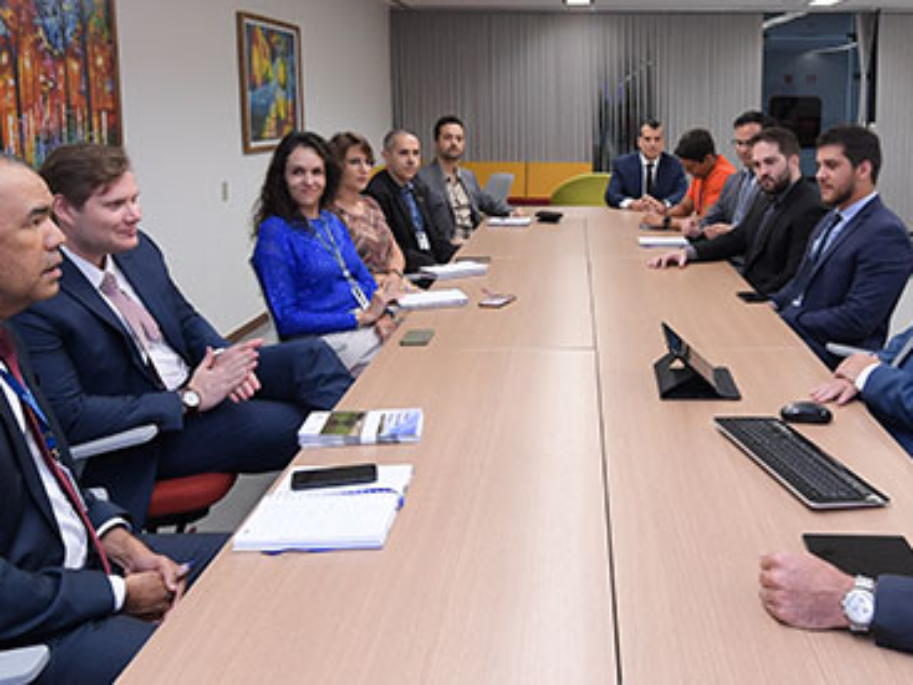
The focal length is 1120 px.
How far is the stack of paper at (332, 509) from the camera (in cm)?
208.0
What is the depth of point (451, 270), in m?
5.414
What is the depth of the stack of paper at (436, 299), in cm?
452.3
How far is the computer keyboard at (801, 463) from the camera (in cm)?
238.5
